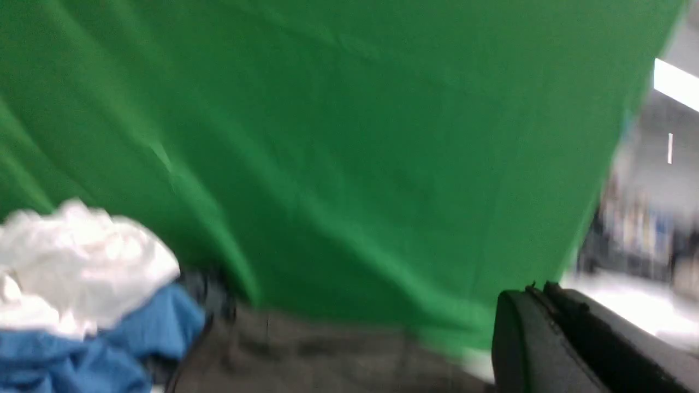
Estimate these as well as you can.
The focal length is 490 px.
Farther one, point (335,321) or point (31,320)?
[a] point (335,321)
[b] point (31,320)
[a] point (335,321)

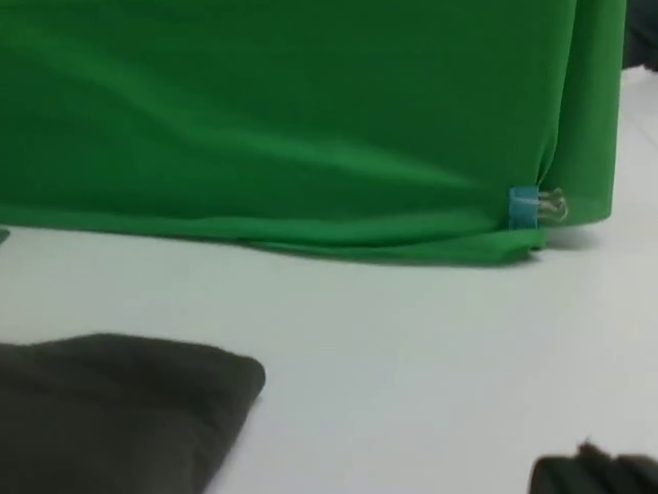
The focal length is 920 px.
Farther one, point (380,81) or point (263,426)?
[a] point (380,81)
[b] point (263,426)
[a] point (380,81)

